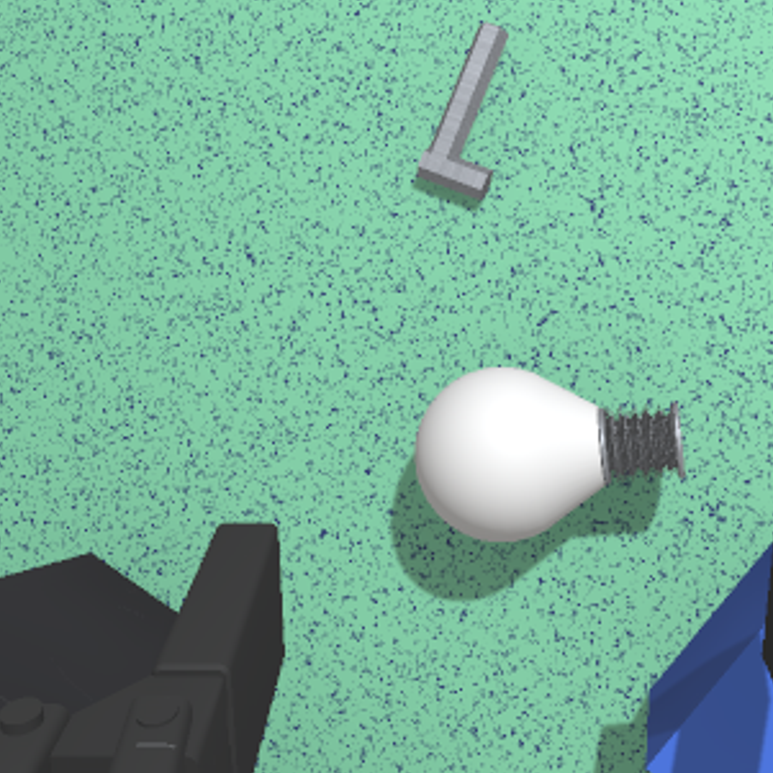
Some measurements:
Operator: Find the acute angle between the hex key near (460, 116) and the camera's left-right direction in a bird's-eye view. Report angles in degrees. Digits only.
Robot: 67
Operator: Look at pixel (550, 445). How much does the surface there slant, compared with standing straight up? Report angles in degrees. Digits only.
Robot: 57
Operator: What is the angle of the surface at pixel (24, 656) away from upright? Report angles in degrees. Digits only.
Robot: 0
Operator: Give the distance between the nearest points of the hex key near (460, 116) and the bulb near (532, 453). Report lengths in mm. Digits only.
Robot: 43
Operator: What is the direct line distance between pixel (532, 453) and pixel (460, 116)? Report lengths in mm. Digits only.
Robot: 86
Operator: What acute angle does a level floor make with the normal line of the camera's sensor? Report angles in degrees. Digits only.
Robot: 75
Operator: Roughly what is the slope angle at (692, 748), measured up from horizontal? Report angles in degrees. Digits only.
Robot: 0
